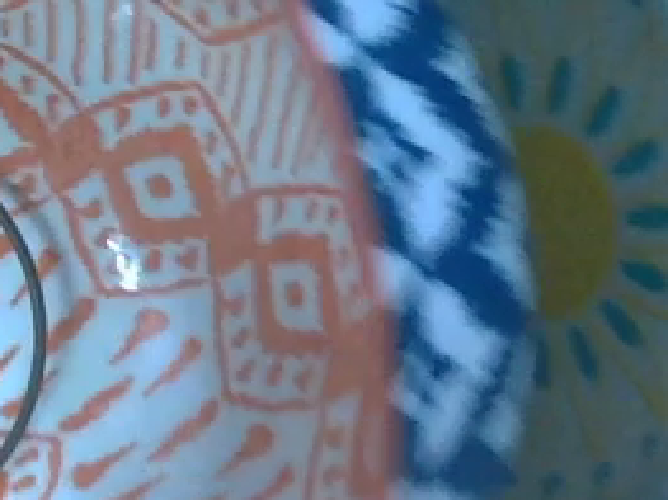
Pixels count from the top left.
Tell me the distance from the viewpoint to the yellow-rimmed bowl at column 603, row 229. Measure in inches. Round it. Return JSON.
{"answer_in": 6}
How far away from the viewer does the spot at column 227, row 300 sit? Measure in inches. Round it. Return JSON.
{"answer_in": 7}
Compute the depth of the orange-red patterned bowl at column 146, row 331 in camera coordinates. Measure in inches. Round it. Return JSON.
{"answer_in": 7}
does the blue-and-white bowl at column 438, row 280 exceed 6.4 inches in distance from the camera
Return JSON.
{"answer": false}
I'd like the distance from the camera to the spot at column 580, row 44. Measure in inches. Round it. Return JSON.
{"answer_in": 6}
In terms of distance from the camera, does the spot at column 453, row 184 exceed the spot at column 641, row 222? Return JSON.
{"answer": false}
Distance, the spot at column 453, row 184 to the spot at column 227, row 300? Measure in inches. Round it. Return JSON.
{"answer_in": 3}
